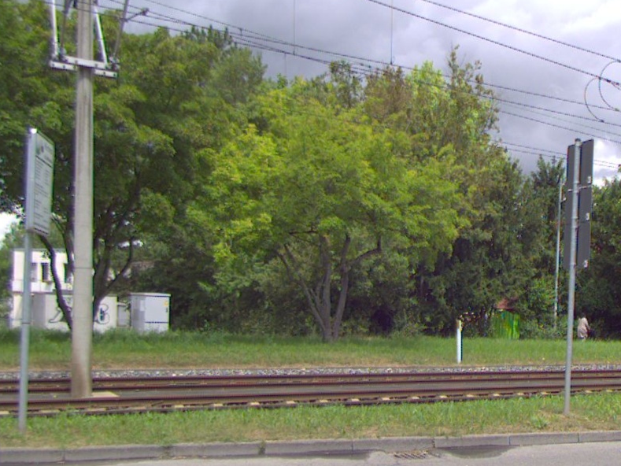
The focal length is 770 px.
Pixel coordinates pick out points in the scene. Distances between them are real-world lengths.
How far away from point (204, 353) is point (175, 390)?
5641 mm

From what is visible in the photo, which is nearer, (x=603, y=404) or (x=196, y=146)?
(x=603, y=404)

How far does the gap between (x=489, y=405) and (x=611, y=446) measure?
1996 millimetres

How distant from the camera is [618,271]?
38.9 meters

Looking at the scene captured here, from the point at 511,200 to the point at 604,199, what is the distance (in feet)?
22.2

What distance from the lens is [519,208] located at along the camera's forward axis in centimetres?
3584

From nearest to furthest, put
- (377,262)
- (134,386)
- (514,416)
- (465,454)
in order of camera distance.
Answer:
(465,454) < (514,416) < (134,386) < (377,262)

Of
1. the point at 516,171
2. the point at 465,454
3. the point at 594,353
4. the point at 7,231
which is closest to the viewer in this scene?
the point at 465,454

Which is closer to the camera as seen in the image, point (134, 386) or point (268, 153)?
point (134, 386)

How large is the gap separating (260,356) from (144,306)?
739 inches

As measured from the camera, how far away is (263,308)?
121 feet

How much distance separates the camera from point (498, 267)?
35.6 m

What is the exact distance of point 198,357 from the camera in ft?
60.8

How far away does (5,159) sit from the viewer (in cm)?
1917

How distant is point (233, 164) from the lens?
22091mm

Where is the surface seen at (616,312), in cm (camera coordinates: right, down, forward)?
(1749, 423, 4229)

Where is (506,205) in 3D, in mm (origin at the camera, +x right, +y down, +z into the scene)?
(9174, -1286, 35828)

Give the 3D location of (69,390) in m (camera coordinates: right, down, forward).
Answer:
(-4.01, 2.57, 13.55)

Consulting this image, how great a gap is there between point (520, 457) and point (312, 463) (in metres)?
2.28

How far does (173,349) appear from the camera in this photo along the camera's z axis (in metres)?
19.1

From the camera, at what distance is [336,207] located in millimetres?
21946

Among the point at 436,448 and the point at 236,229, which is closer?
the point at 436,448

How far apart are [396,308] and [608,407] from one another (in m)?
24.5
